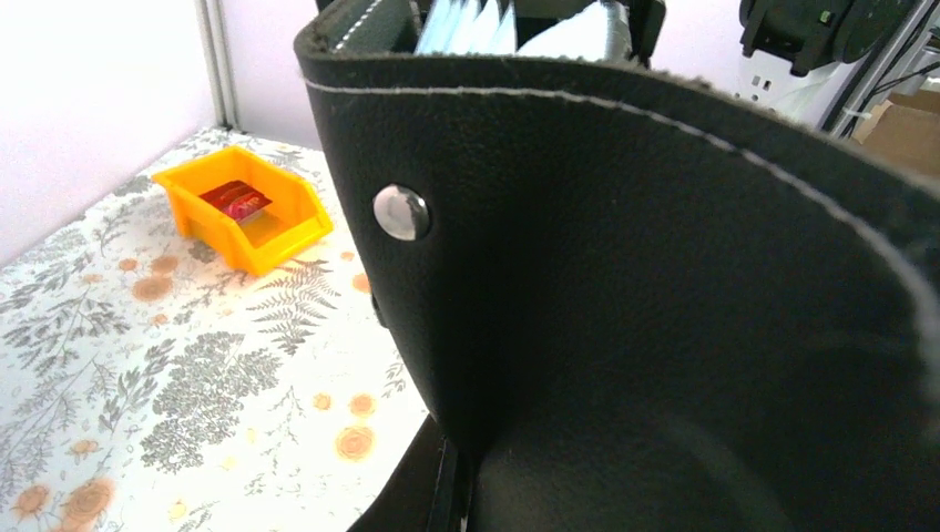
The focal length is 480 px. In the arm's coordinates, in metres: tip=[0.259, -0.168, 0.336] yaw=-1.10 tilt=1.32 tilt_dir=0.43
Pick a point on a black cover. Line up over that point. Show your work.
Black cover: at (657, 299)
Spot straight below the gripper: below the picture
Offset right in the picture ≈ 0.010 m
Offset up in the picture ≈ -0.015 m (as if seen from straight overhead; perspective puts the point's pixel above the landing spot)
Picture right, in the arm's axes = (cos(yaw), sin(yaw)) = (cos(-1.10), sin(-1.10)) = (0.454, -0.891)
Picture up, in the arm's axes = (-sin(yaw), cos(yaw)) = (0.891, 0.454)
Move = offset right × picture right + offset up × picture up = 0.010 × (0.454, -0.891) + (-0.015) × (0.891, 0.454) = (-0.009, -0.016) m
Target = tip + move = (0.259, -0.168) + (-0.009, -0.016) = (0.250, -0.184) m
Length of the move = √((-0.009)² + (-0.016)²) = 0.018 m
Lined up before the move (within 0.02 m)? 0.018 < 0.02, so yes
